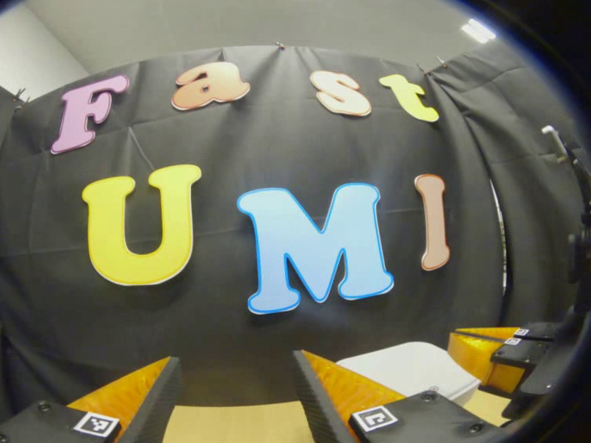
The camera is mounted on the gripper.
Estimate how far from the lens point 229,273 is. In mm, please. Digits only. 560
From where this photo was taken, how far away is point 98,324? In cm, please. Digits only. 44.8
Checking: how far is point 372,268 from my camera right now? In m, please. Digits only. 0.626
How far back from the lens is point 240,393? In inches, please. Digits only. 20.1
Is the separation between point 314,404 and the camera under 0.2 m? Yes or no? yes
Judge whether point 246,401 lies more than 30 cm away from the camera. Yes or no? yes
